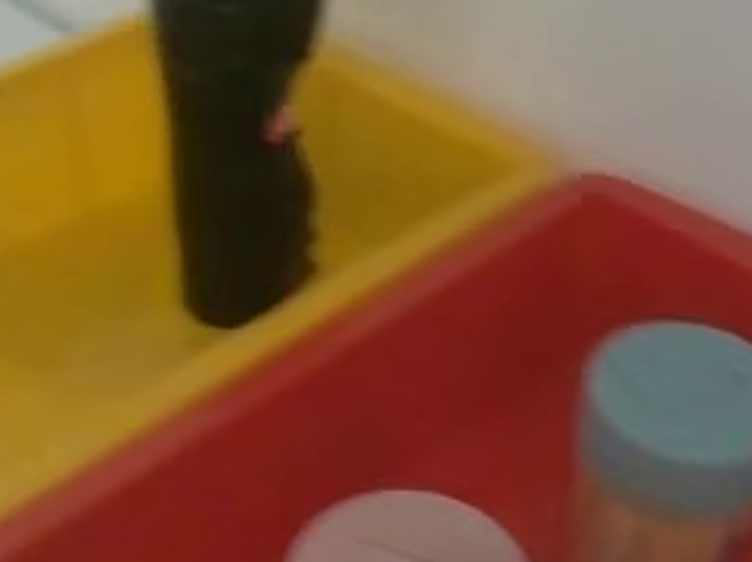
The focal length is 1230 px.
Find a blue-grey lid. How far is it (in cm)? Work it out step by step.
Position in the image: (688, 411)
Opposite edges: (663, 509), (707, 332)
Apparent size = √((707 − 663)² + (509 − 332)²) = 182 px
Actual size ≈ 4.6 cm
Distance = focal length × actual size / apparent size = 1230 × 4.6 / 182 = 31.1 cm
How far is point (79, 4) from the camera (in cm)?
58.0
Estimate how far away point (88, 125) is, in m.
0.472
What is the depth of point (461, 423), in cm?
39.3
